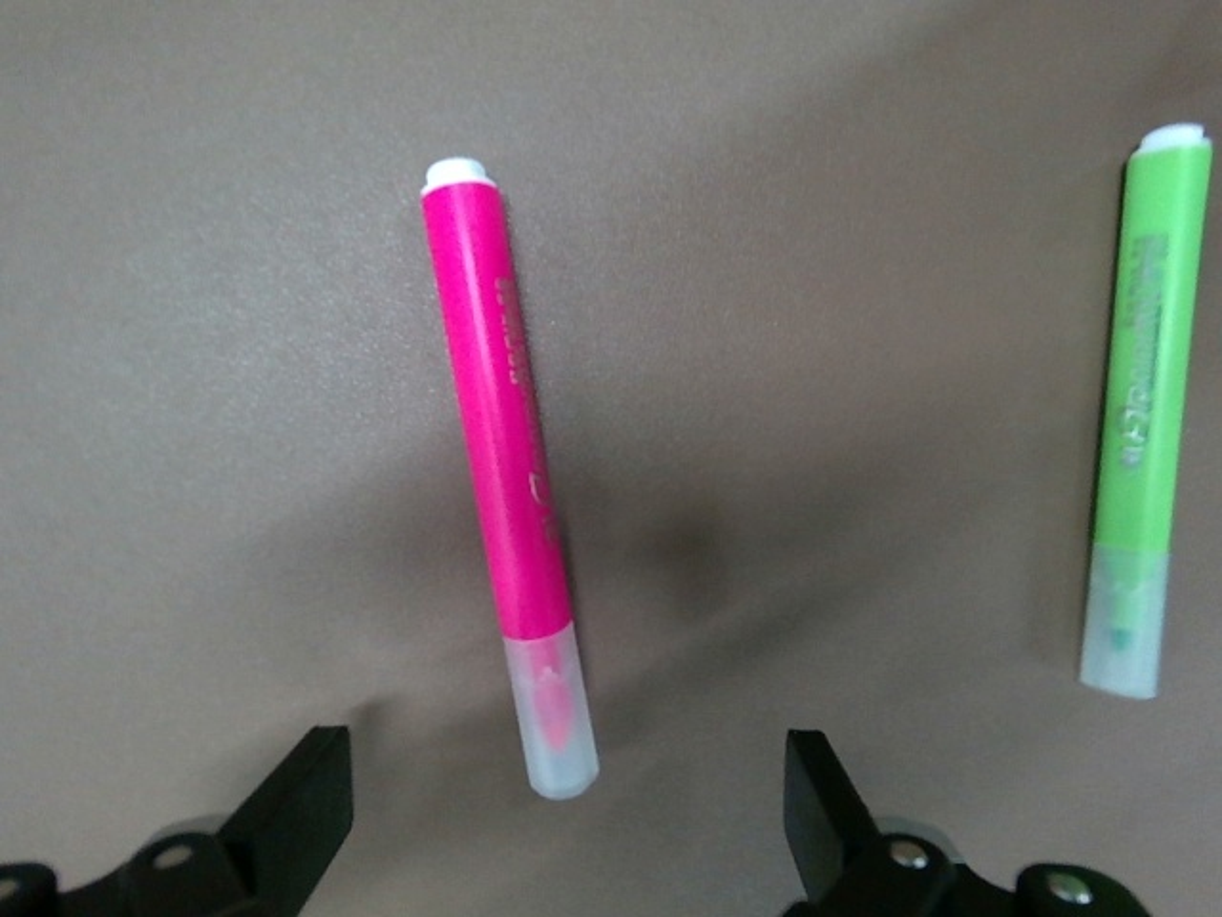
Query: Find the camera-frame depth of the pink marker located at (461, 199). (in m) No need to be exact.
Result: ~0.14 meters
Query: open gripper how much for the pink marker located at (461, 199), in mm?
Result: ~14 millimeters
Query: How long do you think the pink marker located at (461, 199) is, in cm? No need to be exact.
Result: ~13 centimeters
